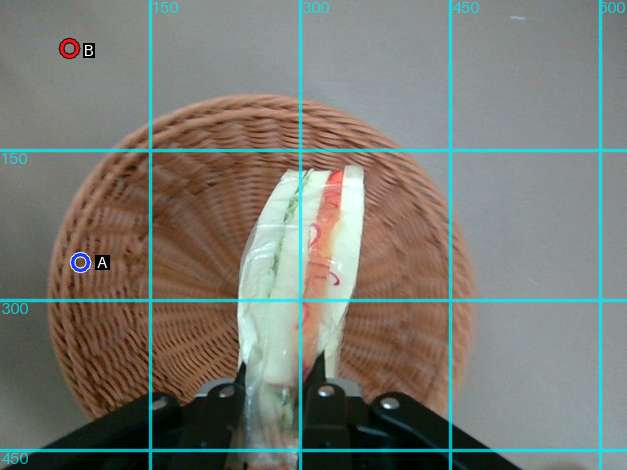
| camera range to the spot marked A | 26.6 cm |
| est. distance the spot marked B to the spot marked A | 16.8 cm |
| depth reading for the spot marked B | 29.2 cm |
